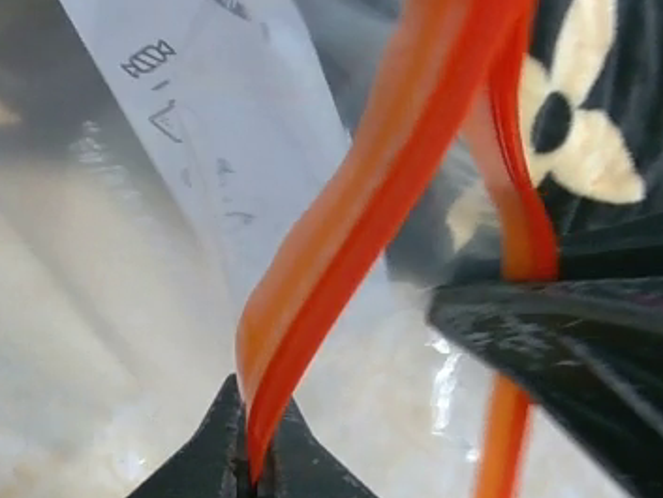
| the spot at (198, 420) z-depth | 15 in. |
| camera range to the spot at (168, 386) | 15 in. |
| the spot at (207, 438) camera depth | 4 in. |
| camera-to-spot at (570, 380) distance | 7 in. |
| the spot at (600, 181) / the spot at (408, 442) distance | 7 in. |
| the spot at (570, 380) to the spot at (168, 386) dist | 10 in. |
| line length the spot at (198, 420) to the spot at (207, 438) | 11 in. |
